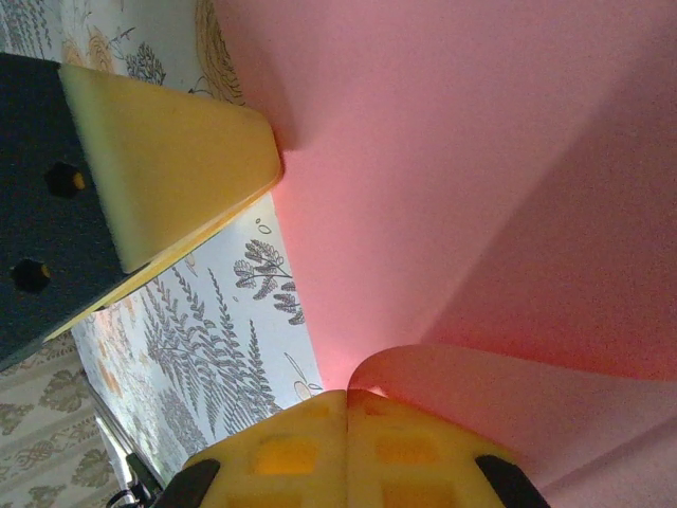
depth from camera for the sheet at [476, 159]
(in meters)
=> 0.068 m
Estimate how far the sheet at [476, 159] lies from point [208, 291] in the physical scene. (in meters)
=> 0.125 m
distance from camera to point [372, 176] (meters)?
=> 0.085 m
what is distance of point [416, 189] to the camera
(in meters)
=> 0.078 m
